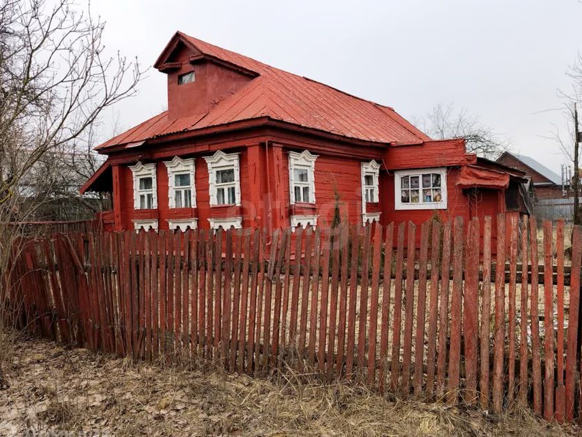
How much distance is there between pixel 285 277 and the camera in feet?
14.3

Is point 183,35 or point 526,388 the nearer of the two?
point 526,388

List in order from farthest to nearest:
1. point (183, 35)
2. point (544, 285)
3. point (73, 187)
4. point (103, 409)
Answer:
point (73, 187), point (183, 35), point (103, 409), point (544, 285)

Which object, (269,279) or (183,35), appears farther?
(183,35)

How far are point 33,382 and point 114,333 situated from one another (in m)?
1.04

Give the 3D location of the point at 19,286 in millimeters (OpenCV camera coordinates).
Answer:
(-3912, 978, 6298)

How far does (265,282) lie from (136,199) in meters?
9.58

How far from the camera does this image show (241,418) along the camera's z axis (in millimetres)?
3591

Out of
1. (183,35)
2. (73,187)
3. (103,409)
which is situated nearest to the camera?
(103,409)

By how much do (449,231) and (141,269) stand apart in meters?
3.61

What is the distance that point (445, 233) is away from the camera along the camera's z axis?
3513mm

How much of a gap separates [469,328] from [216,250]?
2632mm

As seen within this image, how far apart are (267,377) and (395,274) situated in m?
1.65

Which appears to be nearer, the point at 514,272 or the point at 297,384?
the point at 514,272

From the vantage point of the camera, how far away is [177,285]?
196 inches

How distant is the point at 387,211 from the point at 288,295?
10.2 meters

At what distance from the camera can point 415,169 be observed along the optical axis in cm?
1338

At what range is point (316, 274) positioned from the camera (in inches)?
163

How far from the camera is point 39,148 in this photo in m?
4.64

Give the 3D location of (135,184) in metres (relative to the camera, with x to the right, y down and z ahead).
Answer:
(-4.66, -1.01, 13.03)

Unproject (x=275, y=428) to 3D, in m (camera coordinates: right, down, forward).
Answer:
(-0.12, 1.64, 3.39)

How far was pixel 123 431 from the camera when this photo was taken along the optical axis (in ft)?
11.5

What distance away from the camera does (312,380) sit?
4033 millimetres
